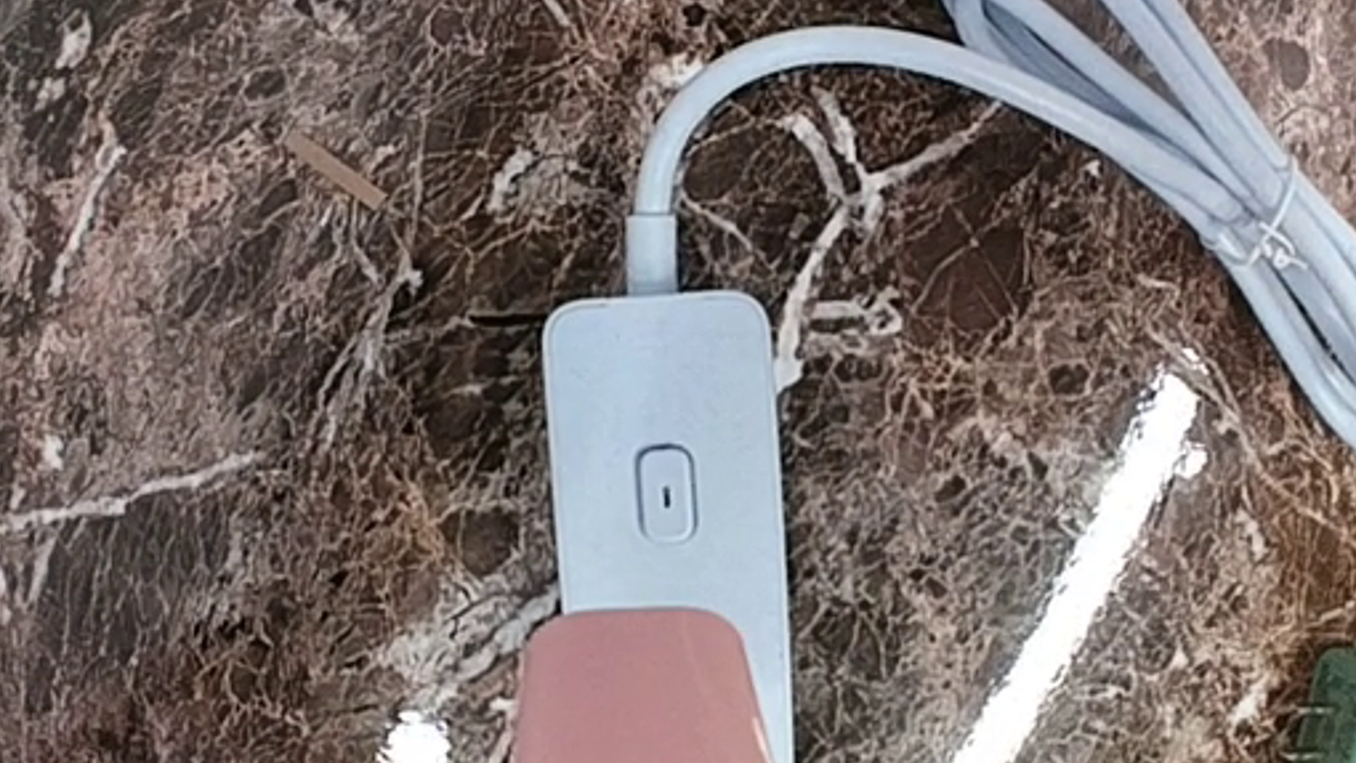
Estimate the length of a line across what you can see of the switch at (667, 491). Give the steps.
Physical size ≈ 1.8 cm
Opposite edges: (667, 447), (667, 541)
Apparent size = 541 - 447 = 94 px
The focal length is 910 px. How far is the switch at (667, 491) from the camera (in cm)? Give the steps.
Distance = focal length * physical size / apparent size = 910 * 1.8 / 94 = 17.4 cm
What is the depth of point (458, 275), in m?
0.20
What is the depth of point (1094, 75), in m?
0.17
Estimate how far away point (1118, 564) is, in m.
0.20
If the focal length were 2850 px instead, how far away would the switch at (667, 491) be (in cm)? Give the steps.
Distance = focal length * physical size / apparent size = 2850 * 1.8 / 94 = 54.6 cm
